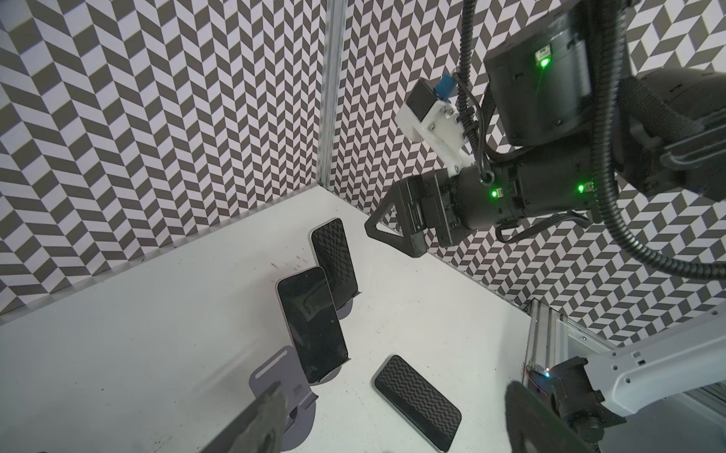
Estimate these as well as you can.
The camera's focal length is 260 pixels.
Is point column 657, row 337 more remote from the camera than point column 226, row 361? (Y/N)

N

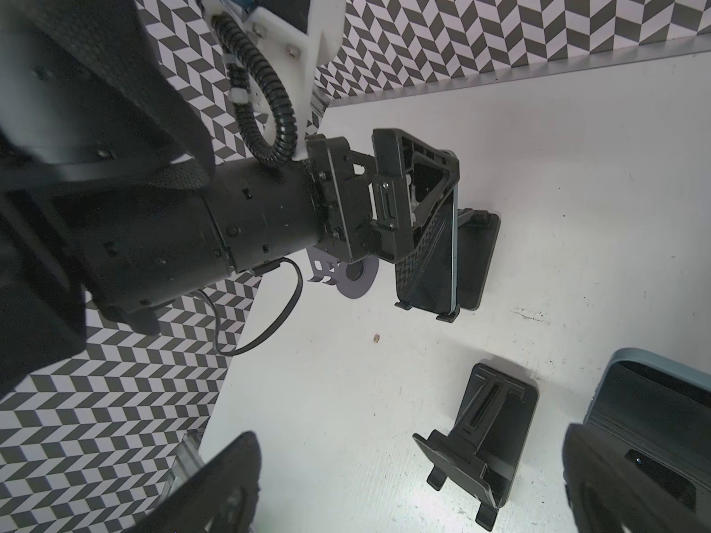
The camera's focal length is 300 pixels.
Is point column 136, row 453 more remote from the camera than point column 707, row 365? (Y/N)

Y

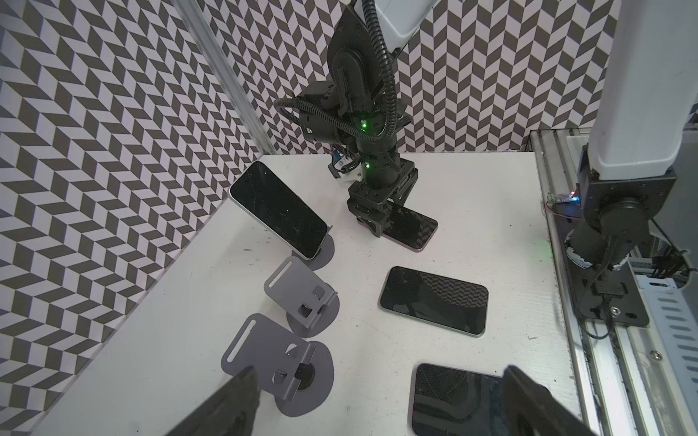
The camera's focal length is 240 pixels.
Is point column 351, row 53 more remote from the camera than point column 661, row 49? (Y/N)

Y

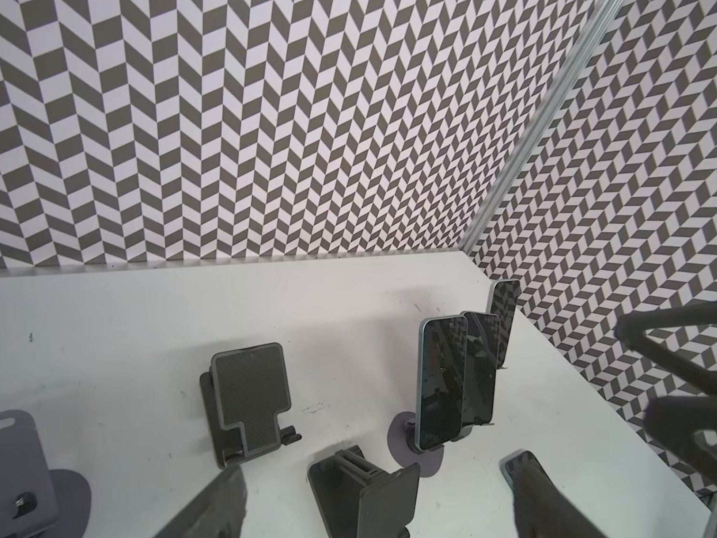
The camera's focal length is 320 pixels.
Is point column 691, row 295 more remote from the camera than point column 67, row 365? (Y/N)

Y

